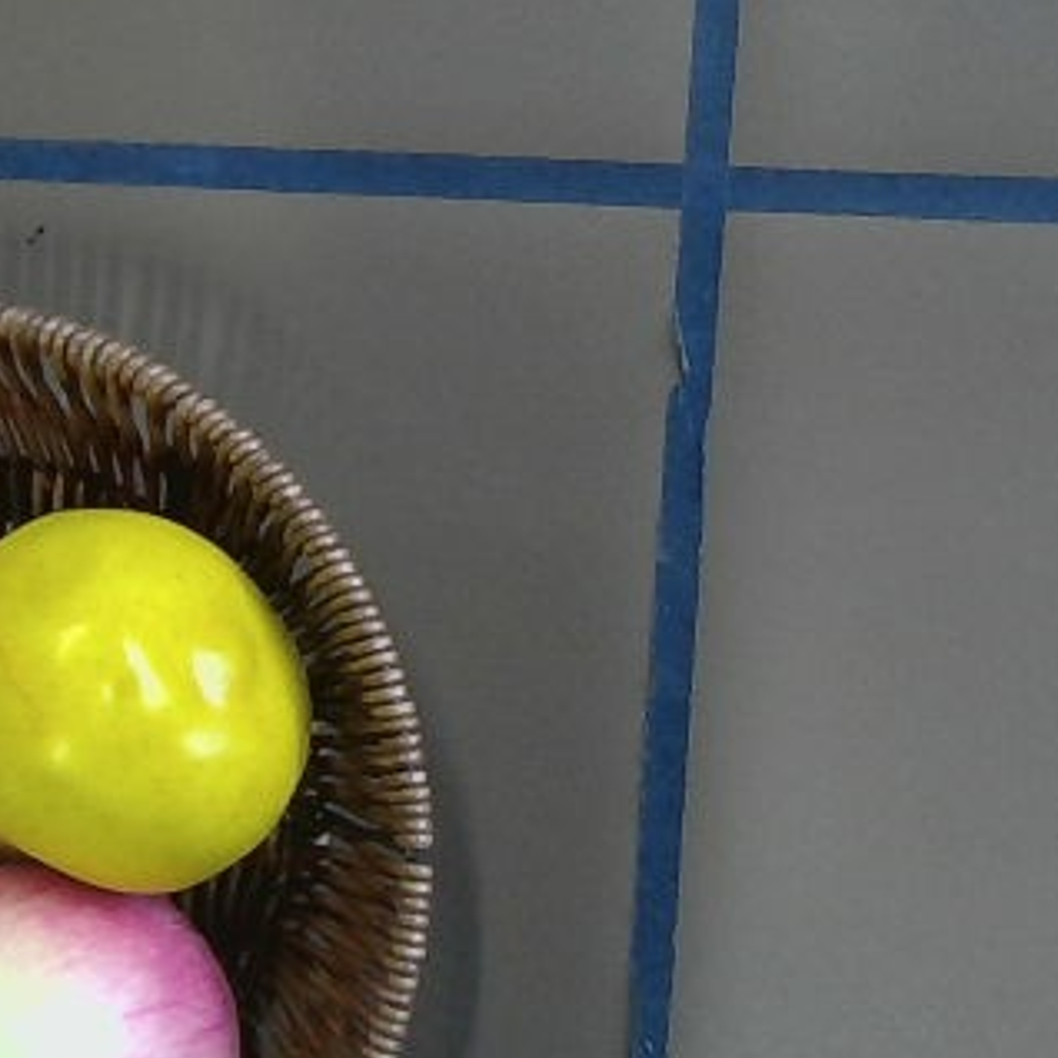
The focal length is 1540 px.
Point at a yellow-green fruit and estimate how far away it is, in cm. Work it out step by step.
Position in the image: (111, 683)
Opposite edges: (62, 871), (169, 524)
Size in pixels = sqrt((169 - 62)**2 + (871 - 524)**2) = 363 px
Physical size ~ 6.9 cm
Distance = focal length * physical size / size in pixels = 1540 * 6.9 / 363 = 29.3 cm
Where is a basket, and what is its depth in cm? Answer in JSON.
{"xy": [51, 417], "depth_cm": 34.0}
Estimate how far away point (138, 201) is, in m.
0.36
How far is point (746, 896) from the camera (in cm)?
34.9
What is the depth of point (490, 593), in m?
0.35
